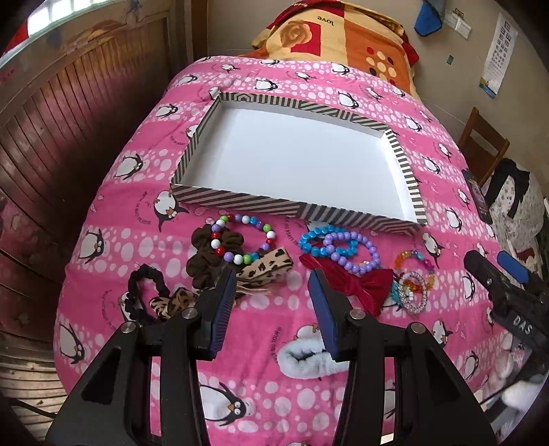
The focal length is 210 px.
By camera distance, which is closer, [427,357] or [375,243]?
[427,357]

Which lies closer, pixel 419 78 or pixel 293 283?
pixel 293 283

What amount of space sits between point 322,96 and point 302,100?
5.5 cm

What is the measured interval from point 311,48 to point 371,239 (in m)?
0.56

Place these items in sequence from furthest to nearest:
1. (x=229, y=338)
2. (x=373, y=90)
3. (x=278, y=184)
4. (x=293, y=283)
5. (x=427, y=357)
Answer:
(x=373, y=90)
(x=278, y=184)
(x=293, y=283)
(x=229, y=338)
(x=427, y=357)

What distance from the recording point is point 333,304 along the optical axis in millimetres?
84

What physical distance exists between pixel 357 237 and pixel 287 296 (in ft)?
0.35

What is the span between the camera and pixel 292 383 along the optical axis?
162mm

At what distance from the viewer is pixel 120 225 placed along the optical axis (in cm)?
21.7

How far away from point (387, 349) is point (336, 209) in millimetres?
172

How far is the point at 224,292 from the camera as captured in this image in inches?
3.72

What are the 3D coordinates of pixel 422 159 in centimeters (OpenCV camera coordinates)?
(33.3, -14.5, 36.6)

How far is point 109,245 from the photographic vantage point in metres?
0.20

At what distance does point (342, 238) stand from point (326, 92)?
0.37 m

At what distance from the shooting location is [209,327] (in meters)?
0.07

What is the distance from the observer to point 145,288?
189mm

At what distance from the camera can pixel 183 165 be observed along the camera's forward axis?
0.24m

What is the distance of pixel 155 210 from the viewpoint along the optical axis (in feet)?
0.77

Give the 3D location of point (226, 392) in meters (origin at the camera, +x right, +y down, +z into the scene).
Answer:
(-0.043, 0.160, 0.151)

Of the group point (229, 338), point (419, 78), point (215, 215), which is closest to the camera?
point (229, 338)

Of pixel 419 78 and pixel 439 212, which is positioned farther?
pixel 419 78

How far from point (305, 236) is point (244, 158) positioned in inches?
5.59

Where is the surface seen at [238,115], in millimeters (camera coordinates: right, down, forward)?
(-59, -192, 336)
